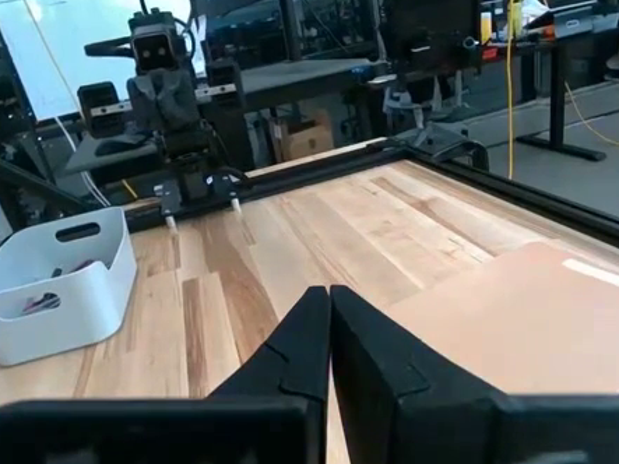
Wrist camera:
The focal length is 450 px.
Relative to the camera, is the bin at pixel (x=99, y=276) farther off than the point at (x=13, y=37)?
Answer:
no
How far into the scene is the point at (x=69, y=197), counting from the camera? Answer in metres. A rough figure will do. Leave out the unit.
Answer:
0.67
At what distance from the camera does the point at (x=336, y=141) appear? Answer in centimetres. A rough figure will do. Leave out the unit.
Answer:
364
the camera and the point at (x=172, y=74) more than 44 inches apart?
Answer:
no
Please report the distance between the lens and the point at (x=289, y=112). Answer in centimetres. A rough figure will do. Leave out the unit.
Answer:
344
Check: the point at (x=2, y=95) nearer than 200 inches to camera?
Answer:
yes
